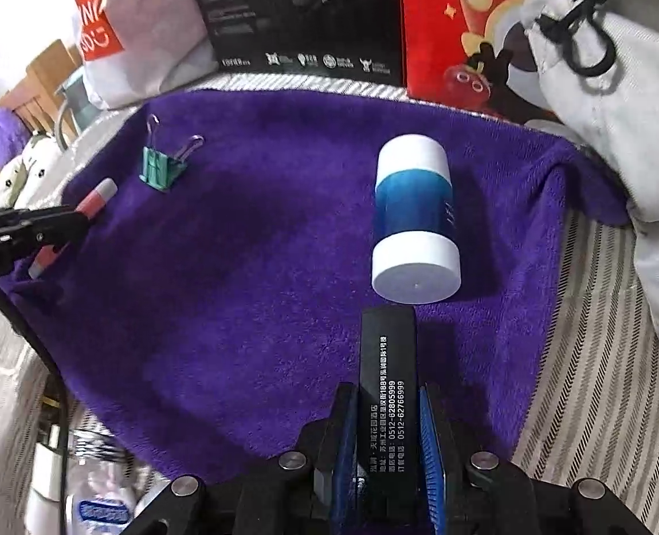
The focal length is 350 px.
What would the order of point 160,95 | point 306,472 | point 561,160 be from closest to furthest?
point 306,472
point 561,160
point 160,95

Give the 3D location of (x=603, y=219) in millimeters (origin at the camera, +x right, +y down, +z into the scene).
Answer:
(150, -31, 152)

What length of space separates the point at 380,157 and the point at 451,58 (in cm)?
9.9

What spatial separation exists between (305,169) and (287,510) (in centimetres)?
18.5

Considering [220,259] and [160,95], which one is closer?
[220,259]

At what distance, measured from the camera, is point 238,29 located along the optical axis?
27.3cm

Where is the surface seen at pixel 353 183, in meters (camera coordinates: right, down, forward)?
(0.012, -0.048, 0.195)

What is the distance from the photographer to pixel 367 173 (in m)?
0.196

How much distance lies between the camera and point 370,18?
0.692 feet

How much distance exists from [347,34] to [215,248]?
0.191 m

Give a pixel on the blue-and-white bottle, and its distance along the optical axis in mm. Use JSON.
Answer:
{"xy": [416, 217], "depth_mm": 134}

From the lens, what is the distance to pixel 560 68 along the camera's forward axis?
0.348ft

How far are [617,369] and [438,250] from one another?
0.343 ft

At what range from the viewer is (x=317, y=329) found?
154 mm

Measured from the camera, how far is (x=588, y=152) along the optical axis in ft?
0.432

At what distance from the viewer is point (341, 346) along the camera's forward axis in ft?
0.484

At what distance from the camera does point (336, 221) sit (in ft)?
0.600

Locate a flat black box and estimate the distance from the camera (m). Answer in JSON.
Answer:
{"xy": [388, 401], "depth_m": 0.109}

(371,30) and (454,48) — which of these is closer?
(454,48)
